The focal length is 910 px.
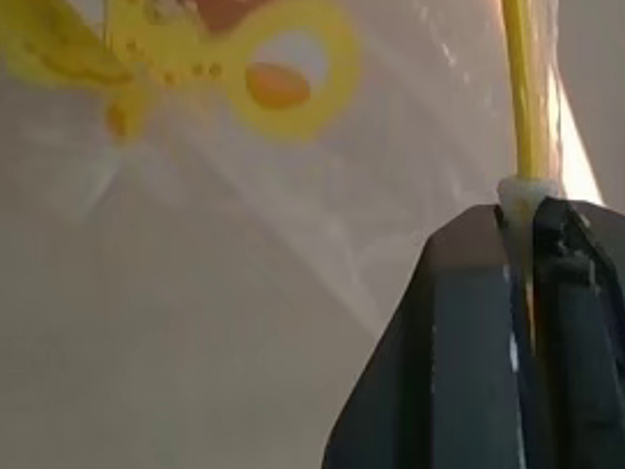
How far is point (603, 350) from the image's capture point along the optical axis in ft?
0.22

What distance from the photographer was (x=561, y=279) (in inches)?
2.95

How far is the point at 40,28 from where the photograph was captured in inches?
6.73

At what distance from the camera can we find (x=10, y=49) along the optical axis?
17.1 centimetres

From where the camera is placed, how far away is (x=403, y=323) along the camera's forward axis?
0.240ft

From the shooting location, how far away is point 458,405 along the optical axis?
0.210ft

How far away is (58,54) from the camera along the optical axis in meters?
0.17
